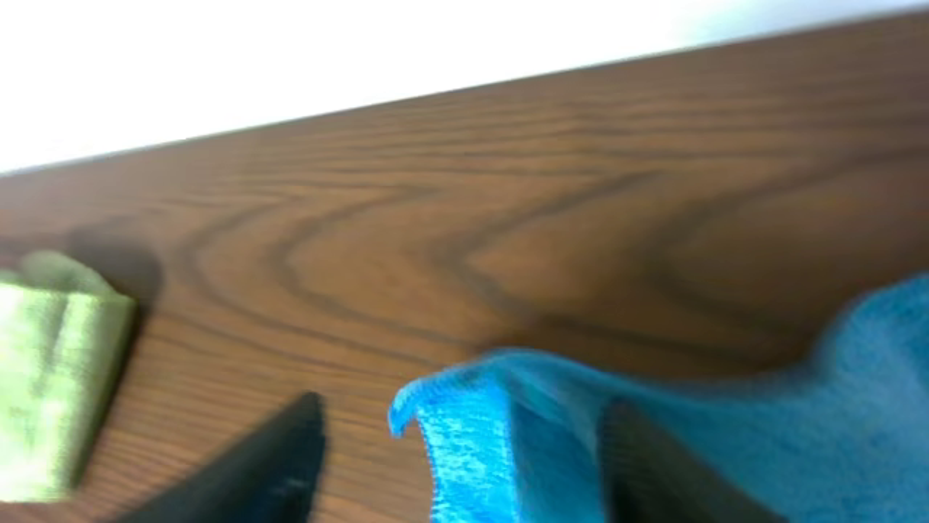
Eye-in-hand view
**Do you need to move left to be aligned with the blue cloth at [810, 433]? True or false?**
false

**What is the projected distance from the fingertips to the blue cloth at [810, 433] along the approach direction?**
around 3.3 cm

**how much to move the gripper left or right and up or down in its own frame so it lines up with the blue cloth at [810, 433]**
right 10.3 cm; down 3.3 cm

